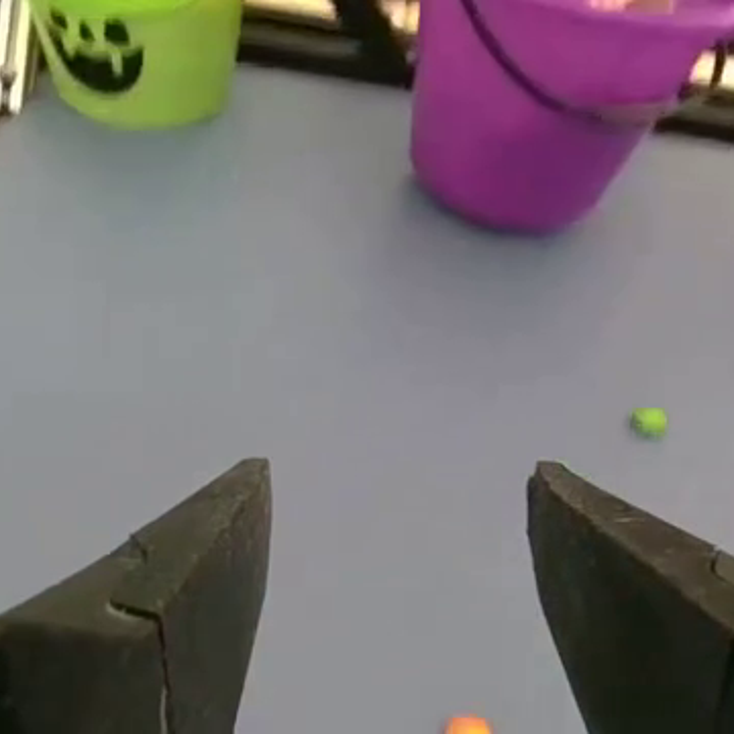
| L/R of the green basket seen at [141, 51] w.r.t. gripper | left |
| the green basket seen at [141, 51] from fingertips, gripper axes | left 120 mm, up 92 mm, forward 300 mm |
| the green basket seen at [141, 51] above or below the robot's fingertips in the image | above |
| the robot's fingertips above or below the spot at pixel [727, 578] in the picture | above |
